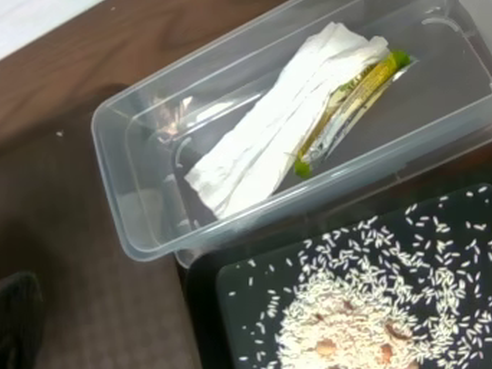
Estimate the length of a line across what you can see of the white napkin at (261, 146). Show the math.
Actual size ≈ 19.4 cm
Edge pixels: (209, 206), (360, 36)
Size in pixels = sqrt((360 - 209)^2 + (206 - 36)^2) = 227 px
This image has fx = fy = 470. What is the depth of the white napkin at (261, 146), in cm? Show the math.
Depth = focal length * actual size / size in pixels = 470 * 19.4 / 227 = 40.2 cm
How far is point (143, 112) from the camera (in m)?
0.391
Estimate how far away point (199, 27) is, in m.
0.483
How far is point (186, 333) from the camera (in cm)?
40.3
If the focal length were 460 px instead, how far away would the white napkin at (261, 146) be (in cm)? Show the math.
Depth = focal length * actual size / size in pixels = 460 * 19.4 / 227 = 39.3 cm
